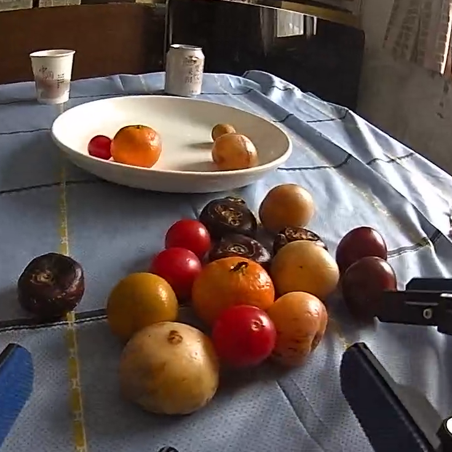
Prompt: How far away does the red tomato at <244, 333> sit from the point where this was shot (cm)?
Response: Roughly 16.5 cm

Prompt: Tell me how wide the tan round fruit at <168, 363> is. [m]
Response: Roughly 0.044 m

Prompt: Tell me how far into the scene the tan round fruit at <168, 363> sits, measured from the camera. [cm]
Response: Roughly 15.3 cm

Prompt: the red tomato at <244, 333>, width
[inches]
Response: Roughly 1.1 in

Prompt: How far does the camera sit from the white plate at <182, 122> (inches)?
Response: Roughly 19.1 in

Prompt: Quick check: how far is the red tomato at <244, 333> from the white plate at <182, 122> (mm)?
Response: Roughly 378 mm

